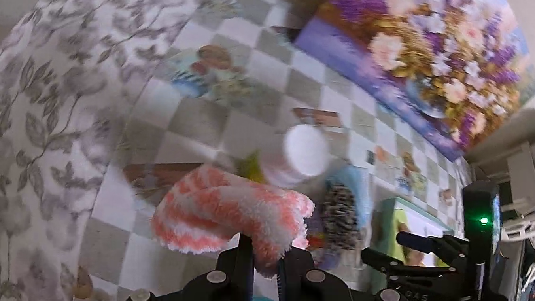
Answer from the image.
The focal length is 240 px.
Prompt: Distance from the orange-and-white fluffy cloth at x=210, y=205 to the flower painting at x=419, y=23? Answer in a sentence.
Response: The Euclidean distance from the flower painting at x=419, y=23 to the orange-and-white fluffy cloth at x=210, y=205 measures 45.6 centimeters.

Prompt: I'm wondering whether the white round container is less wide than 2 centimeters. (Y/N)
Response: N

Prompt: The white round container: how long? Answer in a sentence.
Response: The actual length of the white round container is close to 7.2 centimeters.

